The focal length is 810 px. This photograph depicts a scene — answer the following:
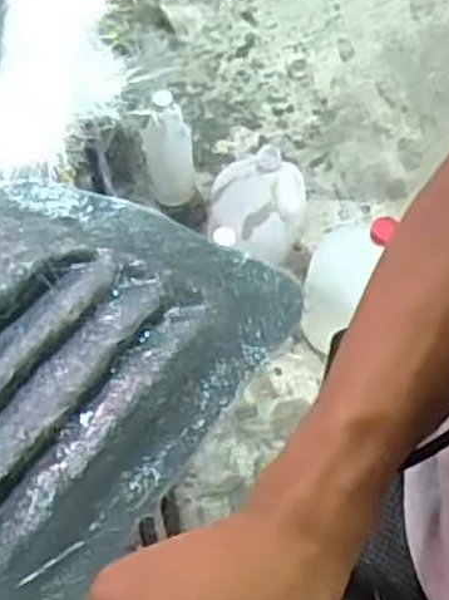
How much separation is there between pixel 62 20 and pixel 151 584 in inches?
23.53

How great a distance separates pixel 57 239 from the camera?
593 millimetres

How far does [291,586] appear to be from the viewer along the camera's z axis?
0.950 feet

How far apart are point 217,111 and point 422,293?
1.276 meters

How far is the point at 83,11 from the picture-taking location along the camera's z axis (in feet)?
2.451

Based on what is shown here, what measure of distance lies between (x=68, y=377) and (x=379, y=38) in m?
1.308

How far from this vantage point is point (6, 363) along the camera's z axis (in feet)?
1.747

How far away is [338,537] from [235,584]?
0.043 metres

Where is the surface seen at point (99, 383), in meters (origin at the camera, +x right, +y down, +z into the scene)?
(-0.085, 0.057, 0.539)

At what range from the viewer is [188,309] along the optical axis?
57.6 centimetres

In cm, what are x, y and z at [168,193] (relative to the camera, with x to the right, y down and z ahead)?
(-10.2, -18.6, 146.2)

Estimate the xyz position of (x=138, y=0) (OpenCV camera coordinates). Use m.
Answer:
(-0.168, -0.570, 1.607)

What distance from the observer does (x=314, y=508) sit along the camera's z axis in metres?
0.305

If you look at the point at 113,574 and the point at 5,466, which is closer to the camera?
the point at 113,574

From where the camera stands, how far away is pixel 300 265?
1475mm

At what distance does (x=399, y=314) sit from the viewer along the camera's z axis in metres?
0.337

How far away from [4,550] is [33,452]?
65 millimetres

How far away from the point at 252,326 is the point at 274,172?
68.2cm

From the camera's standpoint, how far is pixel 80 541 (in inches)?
19.03
